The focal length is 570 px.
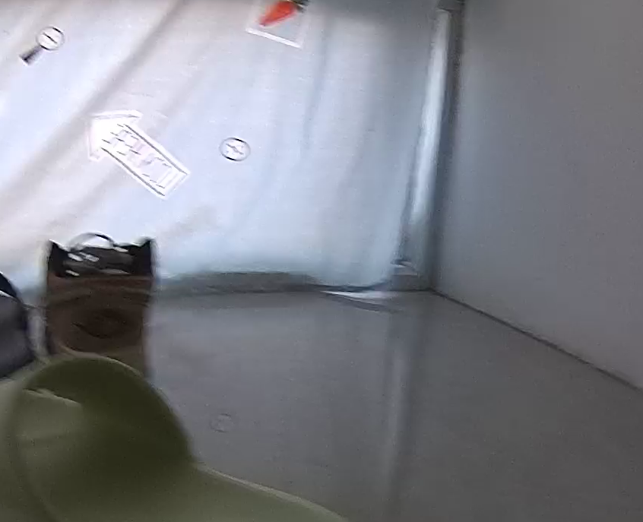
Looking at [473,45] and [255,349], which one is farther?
[473,45]

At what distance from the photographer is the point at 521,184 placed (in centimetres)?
70.0

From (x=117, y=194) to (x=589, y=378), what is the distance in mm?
571

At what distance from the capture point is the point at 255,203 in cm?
73.9

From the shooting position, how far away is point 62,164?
0.635 m

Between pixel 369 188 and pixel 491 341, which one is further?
pixel 369 188

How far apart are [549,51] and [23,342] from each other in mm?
657

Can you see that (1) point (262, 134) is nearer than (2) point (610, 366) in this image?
No

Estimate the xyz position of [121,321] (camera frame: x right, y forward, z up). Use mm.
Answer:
(-143, 390, -39)

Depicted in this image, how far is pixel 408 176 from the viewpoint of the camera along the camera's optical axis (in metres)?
0.797

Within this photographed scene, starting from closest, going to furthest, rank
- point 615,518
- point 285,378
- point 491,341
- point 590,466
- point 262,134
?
point 615,518 < point 590,466 < point 285,378 < point 491,341 < point 262,134

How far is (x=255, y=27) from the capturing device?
26.67 inches

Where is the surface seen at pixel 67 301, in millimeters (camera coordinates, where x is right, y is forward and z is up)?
(-185, 386, -22)

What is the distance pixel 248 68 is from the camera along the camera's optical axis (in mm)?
688

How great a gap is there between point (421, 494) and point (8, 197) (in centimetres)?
59.2

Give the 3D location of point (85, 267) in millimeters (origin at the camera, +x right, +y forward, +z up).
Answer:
(-189, 432, 2)

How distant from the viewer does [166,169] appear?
2.222 feet

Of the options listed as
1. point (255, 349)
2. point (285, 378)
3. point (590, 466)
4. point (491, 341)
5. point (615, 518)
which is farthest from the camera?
point (491, 341)

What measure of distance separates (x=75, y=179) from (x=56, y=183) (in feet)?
0.080

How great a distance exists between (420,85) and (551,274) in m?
0.323

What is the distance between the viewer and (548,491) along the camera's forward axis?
30.3 centimetres

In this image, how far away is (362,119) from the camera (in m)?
0.765

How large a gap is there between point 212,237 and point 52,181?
218 millimetres
